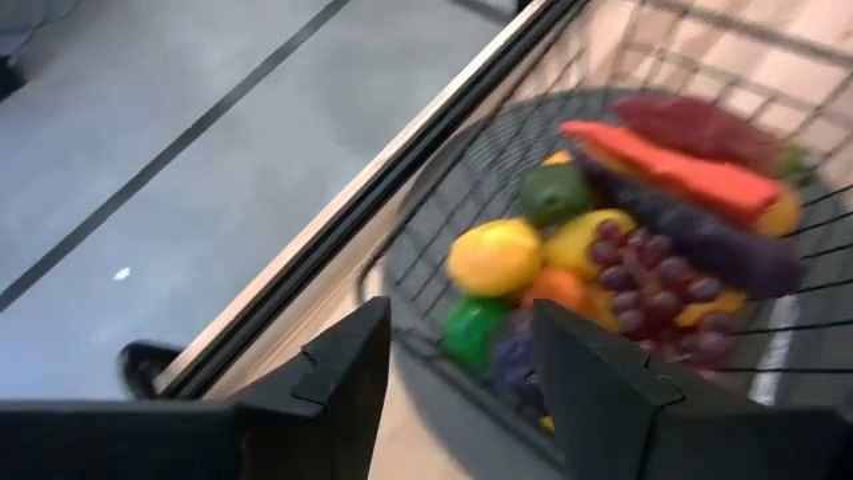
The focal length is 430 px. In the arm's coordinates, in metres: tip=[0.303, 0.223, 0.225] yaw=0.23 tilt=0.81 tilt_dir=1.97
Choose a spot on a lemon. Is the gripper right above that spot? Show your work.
Lemon: pixel (496, 252)
Where the gripper would land: (498, 405)
Error right in the picture ~ 0.007 m
Error up in the picture ~ 0.079 m
Picture right, in the arm's axes = (cos(yaw), sin(yaw)) = (cos(0.23), sin(0.23)) = (0.974, 0.228)
Picture up, in the arm's axes = (-sin(yaw), cos(yaw)) = (-0.228, 0.974)
Move = error right * picture right + error up * picture up = 0.007 * (0.974, 0.228) + 0.079 * (-0.228, 0.974) = (-0.011, 0.079) m
Target = tip + move = (0.303, 0.223) + (-0.011, 0.079) = (0.292, 0.302) m
Length of the move = sqrt((-0.011)**2 + 0.079**2) = 0.080 m
Lined up (within 0.02 m)? 0.080 >= 0.02, so no
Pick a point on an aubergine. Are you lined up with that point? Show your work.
Aubergine: pixel (748, 259)
Where the gripper would land: (498, 405)
Error right in the picture ~ 0.152 m
Error up in the picture ~ 0.070 m
Picture right, in the arm's axes = (cos(yaw), sin(yaw)) = (cos(0.23), sin(0.23)) = (0.974, 0.228)
Picture up, in the arm's axes = (-sin(yaw), cos(yaw)) = (-0.228, 0.974)
Move = error right * picture right + error up * picture up = 0.152 * (0.974, 0.228) + 0.070 * (-0.228, 0.974) = (0.132, 0.103) m
Target = tip + move = (0.303, 0.223) + (0.132, 0.103) = (0.435, 0.326) m
Length of the move = sqrt(0.132**2 + 0.103**2) = 0.167 m
Lined up (within 0.02 m)? 0.167 >= 0.02, so no
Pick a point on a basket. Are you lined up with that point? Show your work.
Basket: pixel (623, 47)
Where the gripper would land: (498, 405)
Error right in the picture ~ 0.144 m
Error up in the picture ~ 0.326 m
Picture right, in the arm's axes = (cos(yaw), sin(yaw)) = (cos(0.23), sin(0.23)) = (0.974, 0.228)
Picture up, in the arm's axes = (-sin(yaw), cos(yaw)) = (-0.228, 0.974)
Move = error right * picture right + error up * picture up = 0.144 * (0.974, 0.228) + 0.326 * (-0.228, 0.974) = (0.066, 0.350) m
Target = tip + move = (0.303, 0.223) + (0.066, 0.350) = (0.369, 0.573) m
Length of the move = sqrt(0.066**2 + 0.350**2) = 0.356 m
Lined up (within 0.02 m)? 0.356 >= 0.02, so no
